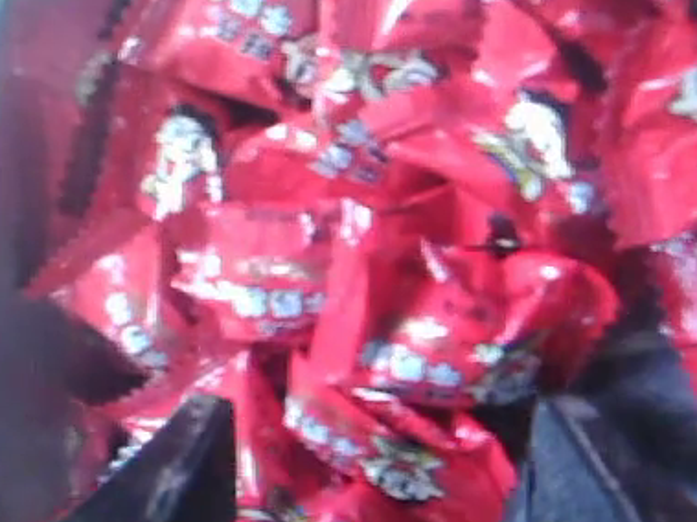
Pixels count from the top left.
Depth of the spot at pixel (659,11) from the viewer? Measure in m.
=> 0.096 metres
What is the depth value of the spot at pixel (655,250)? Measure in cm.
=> 11.1 centimetres
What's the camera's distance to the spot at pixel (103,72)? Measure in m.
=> 0.142 metres
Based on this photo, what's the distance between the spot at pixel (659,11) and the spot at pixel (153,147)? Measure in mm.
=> 78 millimetres
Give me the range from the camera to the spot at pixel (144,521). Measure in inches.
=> 3.4 inches
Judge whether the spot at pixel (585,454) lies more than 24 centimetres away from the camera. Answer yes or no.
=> No
